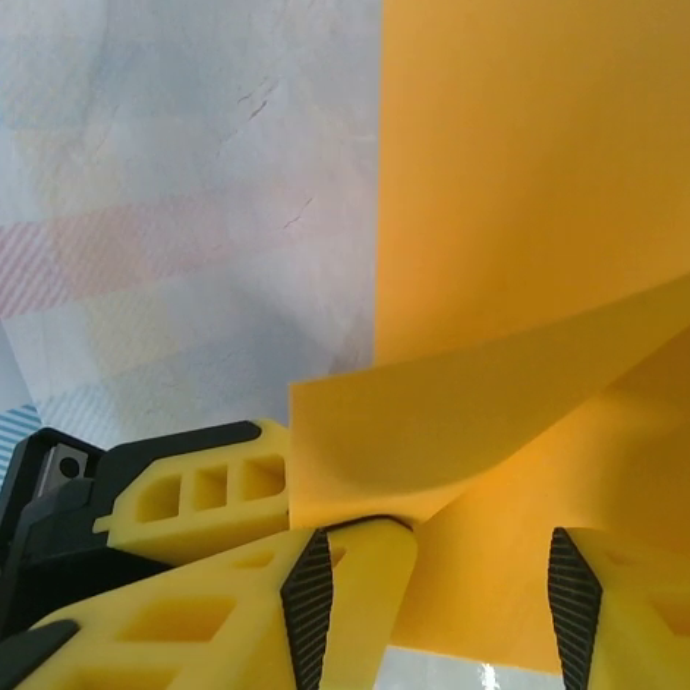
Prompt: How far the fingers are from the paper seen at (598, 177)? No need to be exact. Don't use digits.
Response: six centimetres

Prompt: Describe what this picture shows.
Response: Yellow and black gripper fingers are next to a folded orange-yellow sheet lying on a pale surface with a faded plaid pattern.

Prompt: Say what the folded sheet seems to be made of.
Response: It seems to be made of paper.

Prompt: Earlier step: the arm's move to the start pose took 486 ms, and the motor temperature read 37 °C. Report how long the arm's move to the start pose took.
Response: The move to the start pose took 486 ms.

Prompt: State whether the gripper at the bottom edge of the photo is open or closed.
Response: The gripper is open.

